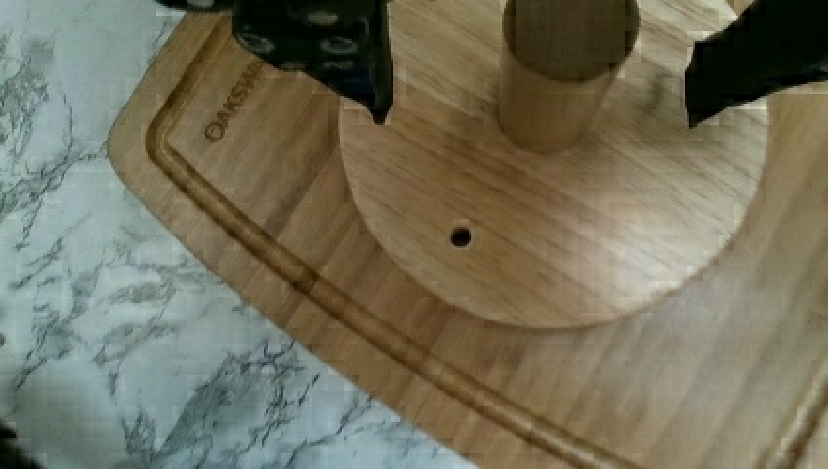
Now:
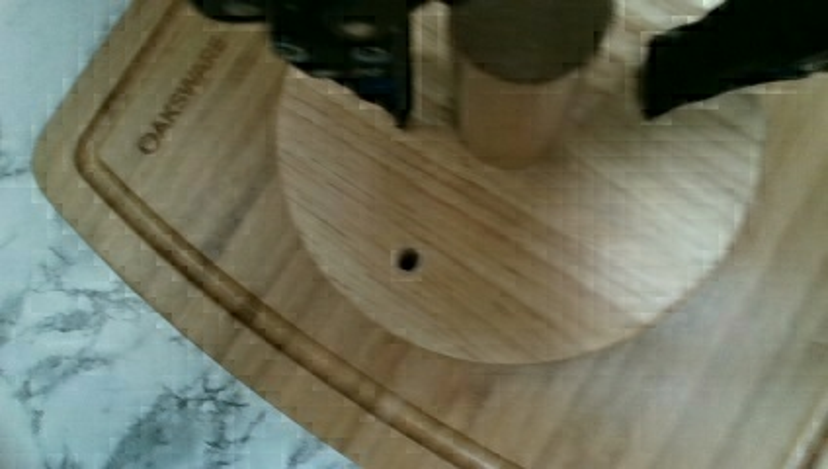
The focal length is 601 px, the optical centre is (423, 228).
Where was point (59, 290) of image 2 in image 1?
[130, 264]
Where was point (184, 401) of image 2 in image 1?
[246, 365]
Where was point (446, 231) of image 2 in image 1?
[489, 212]
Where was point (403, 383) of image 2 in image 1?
[445, 348]
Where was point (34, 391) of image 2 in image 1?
[109, 356]
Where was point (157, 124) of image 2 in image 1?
[221, 114]
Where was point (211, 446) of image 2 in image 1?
[272, 406]
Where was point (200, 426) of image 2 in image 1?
[261, 388]
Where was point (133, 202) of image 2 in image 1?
[200, 184]
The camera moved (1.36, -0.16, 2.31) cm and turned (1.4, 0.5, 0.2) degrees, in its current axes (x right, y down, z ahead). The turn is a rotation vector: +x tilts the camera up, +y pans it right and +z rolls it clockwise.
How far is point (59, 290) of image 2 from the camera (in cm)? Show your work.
In image 1: (130, 264)
Lens distortion: small
Corrected for the turn = (130, 264) rotated by (-1.4, -0.5, -0.2) degrees = (123, 280)
Disparity in x = 123 − 59 = 64 px
Pixels from centre = 123 − 423 = -300 px
Depth = (focal length × move right − pixels from centre × move ahead) / disparity = (601 × 1.36 − (-300) × 2.31) / 64 = (817.36 − (-693)) / 64 = 1510.36 / 64 = 23.6 cm
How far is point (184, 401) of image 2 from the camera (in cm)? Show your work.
In image 1: (246, 365)
Lens distortion: small
Corrected for the turn = (246, 365) rotated by (-1.4, -0.5, -0.2) degrees = (240, 382)
Disparity in x = 240 − 184 = 56 px
Pixels from centre = 240 − 423 = -183 px
Depth = (focal length × move right − pixels from centre × move ahead) / disparity = (601 × 1.36 − (-183) × 2.31) / 56 = (817.36 − (-422.73)) / 56 = 1240.09 / 56 = 22.1 cm
